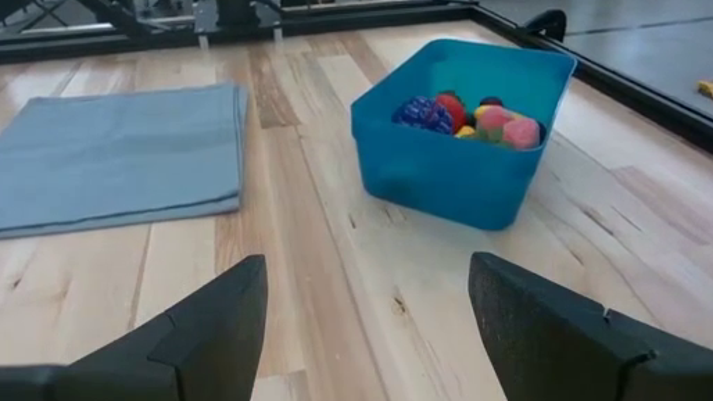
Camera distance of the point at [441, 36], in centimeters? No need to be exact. 66 cm
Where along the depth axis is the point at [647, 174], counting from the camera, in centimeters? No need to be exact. 37 cm
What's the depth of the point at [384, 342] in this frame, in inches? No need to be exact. 9 in
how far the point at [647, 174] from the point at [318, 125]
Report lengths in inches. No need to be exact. 11 in
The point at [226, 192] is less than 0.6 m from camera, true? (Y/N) Y
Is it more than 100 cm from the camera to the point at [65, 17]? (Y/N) N
